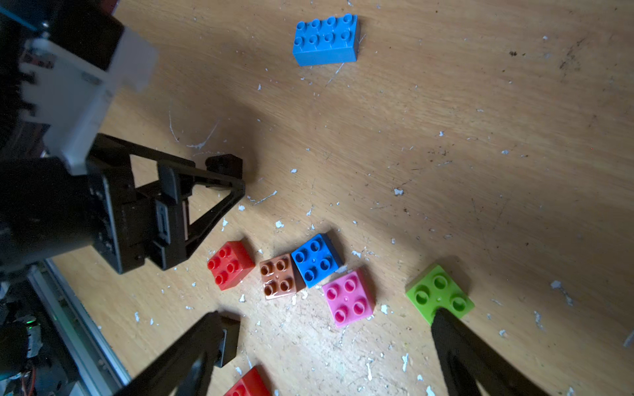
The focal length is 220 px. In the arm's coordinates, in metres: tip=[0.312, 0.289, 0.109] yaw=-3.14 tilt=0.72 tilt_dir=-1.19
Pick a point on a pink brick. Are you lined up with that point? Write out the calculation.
Pink brick: at (348, 296)
Where the gripper would land if it went straight down: (353, 288)
Error right in the picture: about -0.005 m
Error up in the picture: about -0.006 m
Picture right, in the arm's axes = (cos(yaw), sin(yaw)) = (cos(-3.14), sin(-3.14)) = (-1.000, -0.002)
Picture up, in the arm's axes = (-sin(yaw), cos(yaw)) = (0.002, -1.000)
Move = error right * picture right + error up * picture up = -0.005 * (-1.000, -0.002) + (-0.006) * (0.002, -1.000) = (0.005, 0.006) m
Target = tip + move = (0.312, 0.289) + (0.005, 0.006) = (0.317, 0.295) m
Distance to move = sqrt(0.005^2 + 0.006^2) = 0.008 m
Lined up (within 0.02 m)? 0.008 < 0.02, so yes
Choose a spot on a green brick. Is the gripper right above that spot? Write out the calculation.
Green brick: at (437, 293)
Where the gripper would land if it went straight down: (353, 288)
Error right in the picture: about 0.057 m
Error up in the picture: about 0.000 m
Picture right, in the arm's axes = (cos(yaw), sin(yaw)) = (cos(-3.14), sin(-3.14)) = (-1.000, -0.002)
Picture up, in the arm's axes = (-sin(yaw), cos(yaw)) = (0.002, -1.000)
Move = error right * picture right + error up * picture up = 0.057 * (-1.000, -0.002) + 0.000 * (0.002, -1.000) = (-0.057, 0.000) m
Target = tip + move = (0.312, 0.289) + (-0.057, 0.000) = (0.255, 0.289) m
Distance to move = sqrt((-0.057)^2 + 0.000^2) = 0.057 m
Lined up (within 0.02 m)? 0.057 >= 0.02, so no
